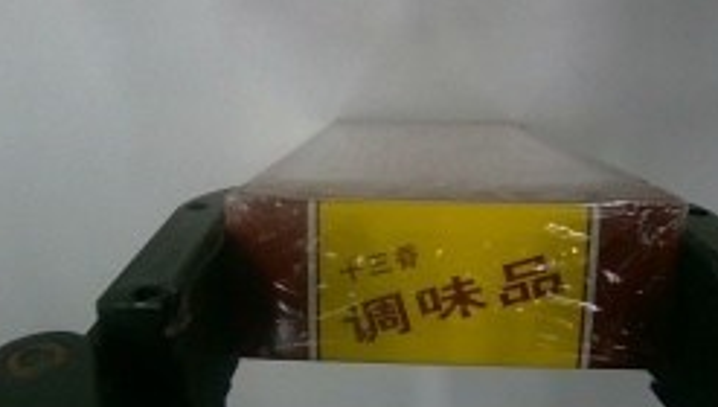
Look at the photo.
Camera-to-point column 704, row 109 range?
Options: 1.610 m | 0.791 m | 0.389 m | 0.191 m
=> 0.191 m
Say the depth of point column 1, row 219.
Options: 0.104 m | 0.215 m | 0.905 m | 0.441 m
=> 0.215 m
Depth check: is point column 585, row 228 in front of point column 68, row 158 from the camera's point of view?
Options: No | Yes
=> Yes
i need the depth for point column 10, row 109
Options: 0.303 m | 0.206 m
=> 0.206 m
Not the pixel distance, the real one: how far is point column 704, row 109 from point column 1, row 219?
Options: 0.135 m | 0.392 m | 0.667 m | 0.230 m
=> 0.230 m
